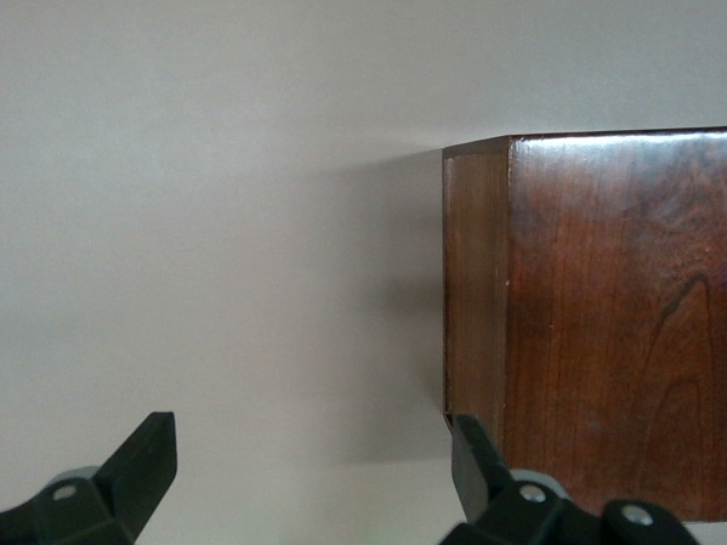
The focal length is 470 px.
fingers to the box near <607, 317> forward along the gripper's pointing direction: 21.5 cm
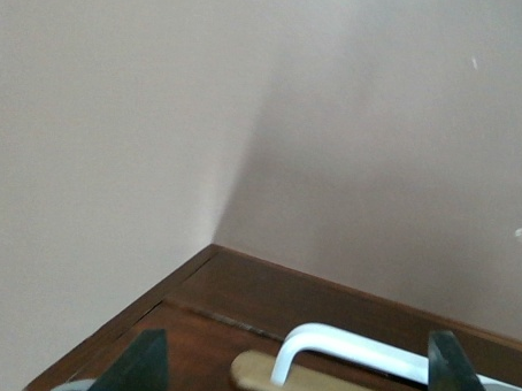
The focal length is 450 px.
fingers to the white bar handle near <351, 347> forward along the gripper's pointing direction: 4.6 cm
